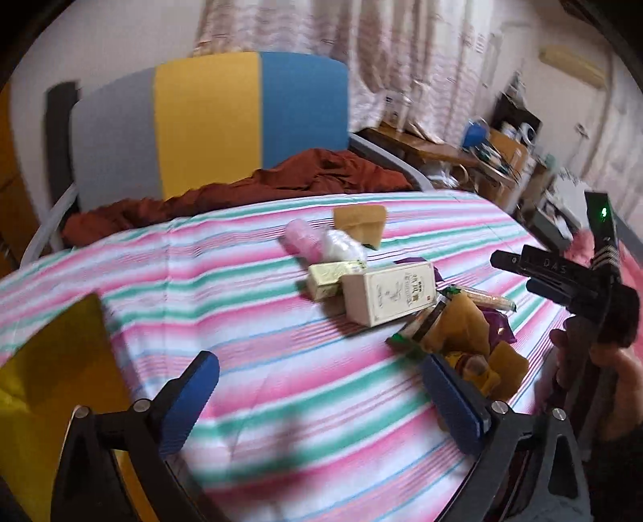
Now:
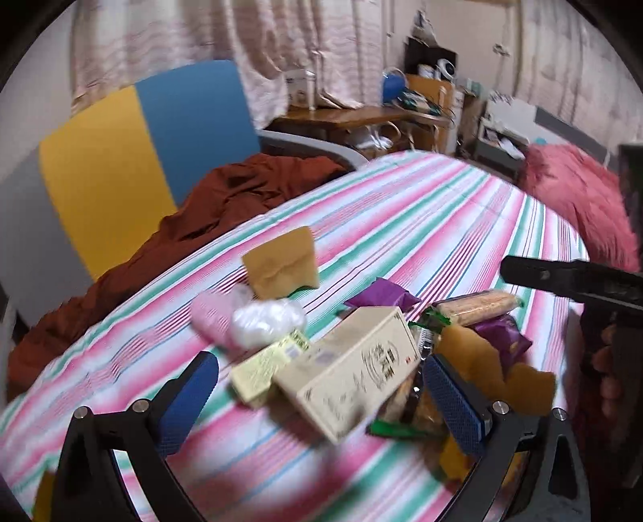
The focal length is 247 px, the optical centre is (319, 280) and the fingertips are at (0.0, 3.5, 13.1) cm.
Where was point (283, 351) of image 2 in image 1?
[349, 267]
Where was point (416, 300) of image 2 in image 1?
[442, 279]
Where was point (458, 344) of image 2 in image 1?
[461, 302]
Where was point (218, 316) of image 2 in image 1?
[310, 234]
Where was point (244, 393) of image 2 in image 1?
[318, 280]
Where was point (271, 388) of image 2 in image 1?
[335, 285]
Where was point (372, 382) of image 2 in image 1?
[405, 296]
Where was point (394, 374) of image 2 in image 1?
[418, 300]
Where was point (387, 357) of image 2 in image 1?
[417, 286]
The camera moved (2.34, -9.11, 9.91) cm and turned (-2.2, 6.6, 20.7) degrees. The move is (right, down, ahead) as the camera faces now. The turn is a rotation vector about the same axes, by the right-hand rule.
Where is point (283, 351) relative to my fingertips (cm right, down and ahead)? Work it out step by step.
Same point in image 1: (349, 267)
Lens distortion: small
Corrected for the turn = (349, 267) rotated by (2.2, -6.6, -20.7) degrees = (313, 253)
Disparity in y = 253 - 351 = -98 px
Pixels from centre = 253 - 280 = -27 px
Depth = (focal length · move down - pixels from centre · move ahead) / disparity = (247 · (-9.11) - (-27) · 9.91) / (-98) = (-2250.17 - (-267.57)) / (-98) = -1982.6 / (-98) = 20.2 cm
Right of the camera ≈ -3.0 cm
Down from the camera ≈ 6.1 cm
From the fingertips = (right, down, depth) - fingertips = (-3.0, 6.1, 20.2) - (0.0, 3.5, 13.1) = (-3.0, 2.6, 7.1) cm
Between the fingers? no
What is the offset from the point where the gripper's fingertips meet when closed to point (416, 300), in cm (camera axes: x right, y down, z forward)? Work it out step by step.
Same point in image 1: (442, 279)
Lens distortion: too large to triangulate
Estimated depth ≈ 24.1 cm
Right of the camera ≈ 10.0 cm
Down from the camera ≈ 2.1 cm
From the fingertips = (right, down, depth) - fingertips = (10.0, 2.1, 24.1) - (0.0, 3.5, 13.1) = (10.0, -1.4, 11.0) cm
Between the fingers? no
